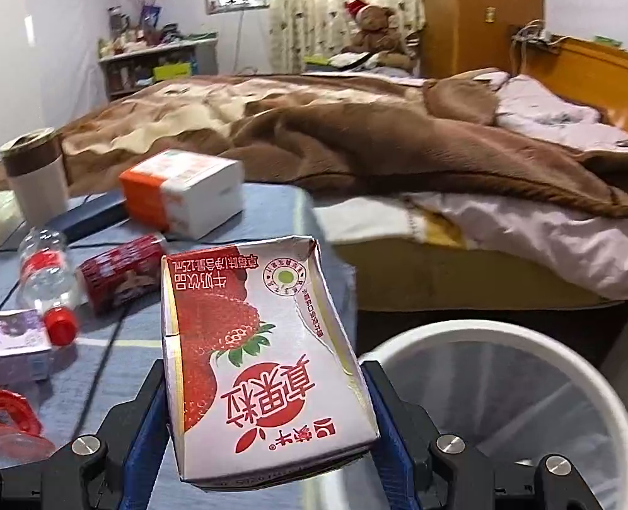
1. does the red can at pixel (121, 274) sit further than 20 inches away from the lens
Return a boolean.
False
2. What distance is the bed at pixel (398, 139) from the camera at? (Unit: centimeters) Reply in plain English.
The z-distance from the camera to the bed at pixel (398, 139) is 69.0 centimeters.
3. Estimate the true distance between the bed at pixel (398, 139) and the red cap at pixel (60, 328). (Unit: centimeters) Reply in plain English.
The actual distance between the bed at pixel (398, 139) and the red cap at pixel (60, 328) is close to 62.4 centimeters.
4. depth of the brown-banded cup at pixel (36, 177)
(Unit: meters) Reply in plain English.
Seen from the camera, the brown-banded cup at pixel (36, 177) lies at a depth of 0.409 meters.
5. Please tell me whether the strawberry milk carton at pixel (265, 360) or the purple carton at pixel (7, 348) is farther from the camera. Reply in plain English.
Between the strawberry milk carton at pixel (265, 360) and the purple carton at pixel (7, 348), the one lying at greater depth is the purple carton.
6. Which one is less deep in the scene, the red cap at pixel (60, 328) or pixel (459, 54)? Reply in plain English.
In the depth comparison of the red cap at pixel (60, 328) and pixel (459, 54), the closer one is the red cap at pixel (60, 328).
